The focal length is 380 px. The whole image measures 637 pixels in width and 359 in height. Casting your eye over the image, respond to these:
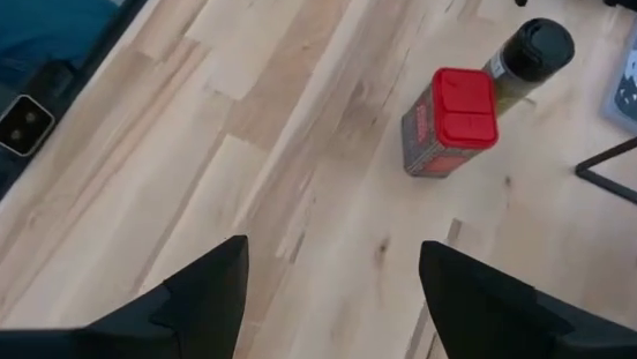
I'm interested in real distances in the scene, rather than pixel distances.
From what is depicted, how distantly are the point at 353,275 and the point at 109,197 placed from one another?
0.726ft

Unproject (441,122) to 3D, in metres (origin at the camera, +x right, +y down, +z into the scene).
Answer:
(0.091, -0.042, 0.285)

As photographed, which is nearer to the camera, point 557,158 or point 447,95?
point 447,95

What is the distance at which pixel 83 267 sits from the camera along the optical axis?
0.294 meters

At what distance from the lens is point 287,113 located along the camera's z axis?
1.178 ft

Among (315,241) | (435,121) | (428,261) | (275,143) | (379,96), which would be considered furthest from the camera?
(379,96)

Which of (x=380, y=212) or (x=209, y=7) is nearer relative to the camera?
(x=380, y=212)

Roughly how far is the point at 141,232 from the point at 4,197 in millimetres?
120

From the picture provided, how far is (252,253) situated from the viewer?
1.036ft

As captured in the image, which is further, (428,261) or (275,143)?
(275,143)

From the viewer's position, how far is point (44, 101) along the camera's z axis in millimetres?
304

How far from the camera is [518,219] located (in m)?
0.357

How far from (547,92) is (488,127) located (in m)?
0.172

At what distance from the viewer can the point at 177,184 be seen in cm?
32.5

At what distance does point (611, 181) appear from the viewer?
0.379 metres

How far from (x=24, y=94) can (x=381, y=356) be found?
35.2 cm

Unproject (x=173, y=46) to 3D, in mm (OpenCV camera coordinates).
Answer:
(-143, -131, 365)

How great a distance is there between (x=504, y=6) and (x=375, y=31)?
15.7 cm

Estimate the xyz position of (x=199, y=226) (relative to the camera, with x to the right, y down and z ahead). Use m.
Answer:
(-0.103, 0.041, 0.317)

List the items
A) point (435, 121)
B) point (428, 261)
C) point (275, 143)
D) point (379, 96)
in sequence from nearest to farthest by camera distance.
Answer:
point (428, 261), point (435, 121), point (275, 143), point (379, 96)

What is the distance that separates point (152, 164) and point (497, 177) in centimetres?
32.3

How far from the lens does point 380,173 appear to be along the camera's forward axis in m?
0.353

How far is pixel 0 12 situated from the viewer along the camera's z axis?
20.05 inches
